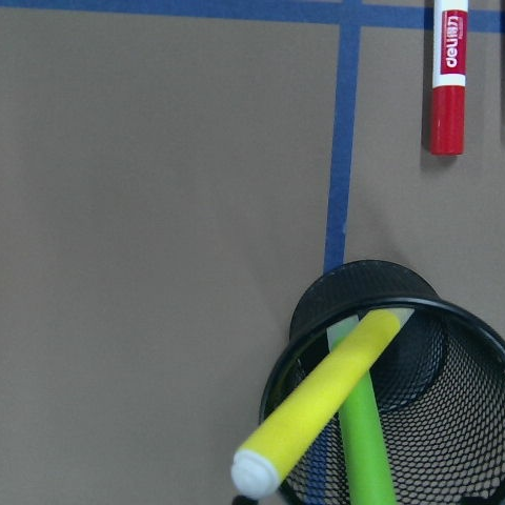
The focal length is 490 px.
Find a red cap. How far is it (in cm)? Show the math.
Position in the image: (447, 132)
Edges: (446, 155), (449, 87)
Size in pixels = sqrt((449 - 446)**2 + (155 - 87)**2) = 68 px
Actual size ~ 3.1 cm
Distance = focal length * actual size / size in pixels = 490 * 3.1 / 68 = 22.3 cm
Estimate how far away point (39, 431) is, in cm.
26.5
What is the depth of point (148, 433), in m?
0.26
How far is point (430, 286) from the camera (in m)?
0.25
